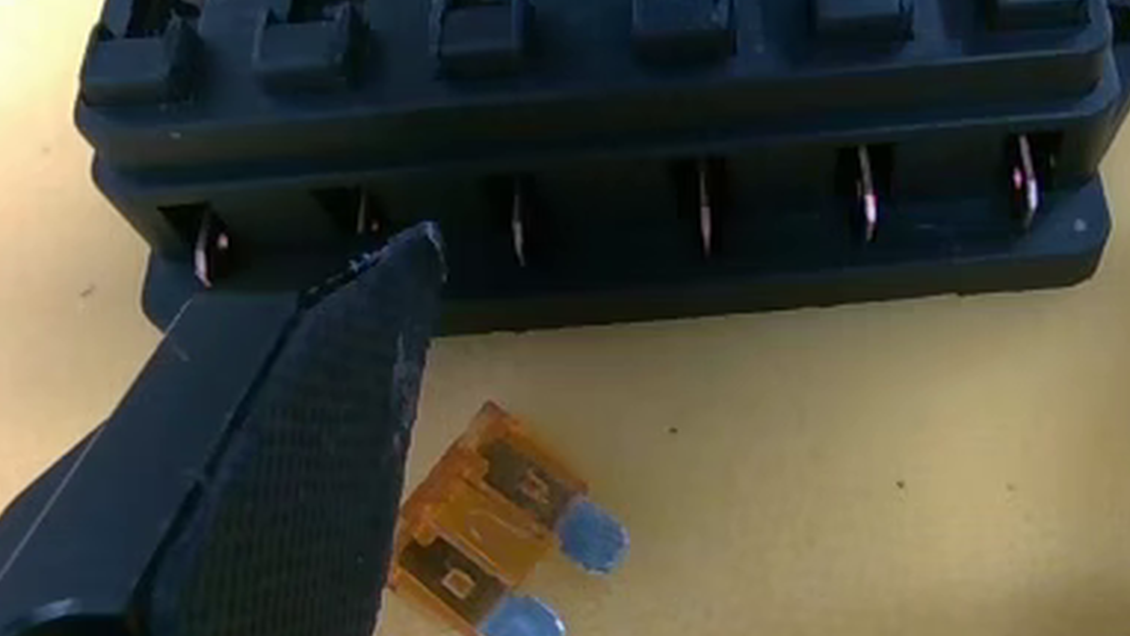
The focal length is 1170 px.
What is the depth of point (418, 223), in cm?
10.8
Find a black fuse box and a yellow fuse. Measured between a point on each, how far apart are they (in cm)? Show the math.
Black fuse box: at (374, 31), depth ~ 10.6 cm
Yellow fuse: at (498, 504), depth ~ 10.6 cm
Gap in the image plane ~ 4.4 cm
Depth gap = 10.6 - 10.6 = 0.0 cm
Total distance = sqrt(gap in the image plane**2 + depth gap**2) = sqrt(4.4**2 + 0.0**2) = 4.4 cm
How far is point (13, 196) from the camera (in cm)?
13.1
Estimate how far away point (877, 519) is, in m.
0.104
